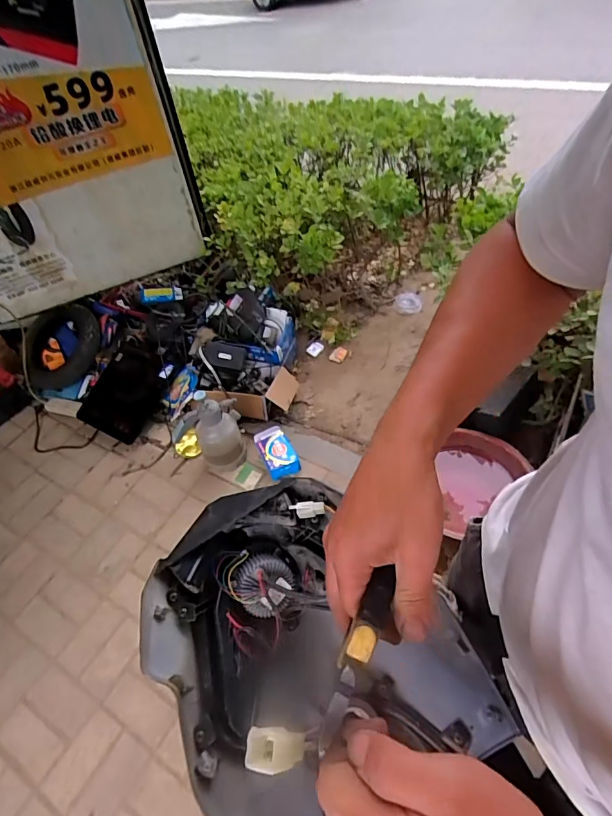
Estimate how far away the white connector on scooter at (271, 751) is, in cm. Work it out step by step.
Edge pixels: (245, 751), (304, 751)
Actual size ≈ 3.0 cm
Apparent size = 304 − 245 = 59 px
Focal length ≈ 450 px
Depth = focal length × actual size / apparent size = 450 × 3.0 / 59 = 22.9 cm
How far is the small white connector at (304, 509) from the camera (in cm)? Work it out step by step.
Edge pixels: (288, 508), (325, 505)
Actual size ≈ 4.0 cm
Apparent size = √((325 − 288)² + (508 − 505)²) = 37 px
Depth = focal length × actual size / apparent size = 450 × 4.0 / 37 = 48.6 cm
